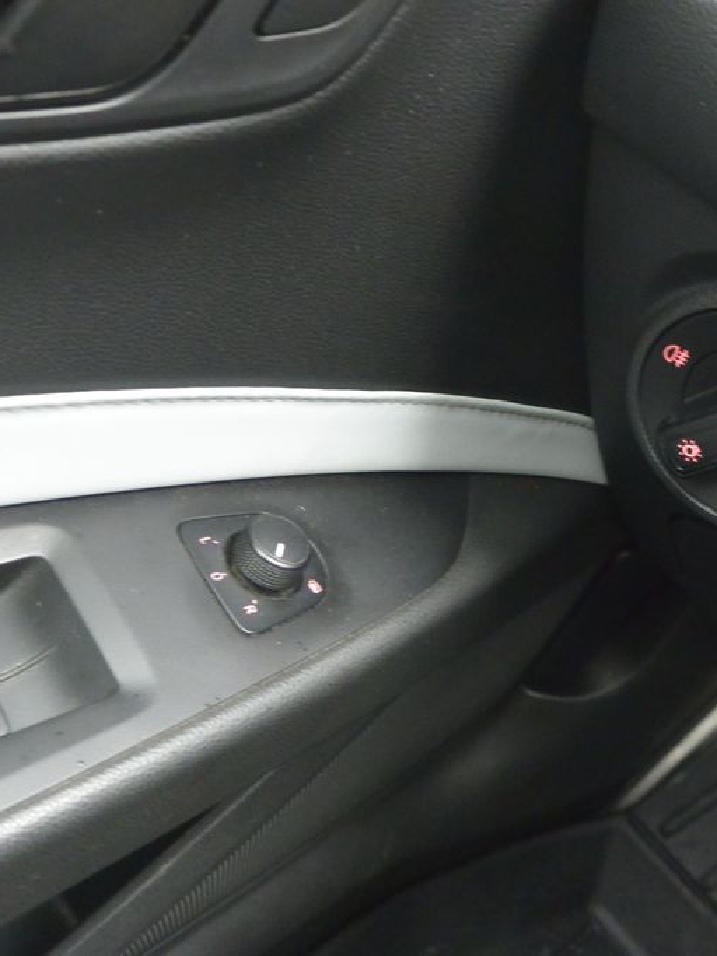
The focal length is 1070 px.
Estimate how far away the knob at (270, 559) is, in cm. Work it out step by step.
Opposite edges: (233, 535), (305, 572)
Actual span ≈ 2.7 cm
Span in the image = sqrt((305 - 233)^2 + (572 - 535)^2) = 81 px
Distance from the camera = focal length * actual span / span in the image = 1070 * 2.7 / 81 = 35.7 cm
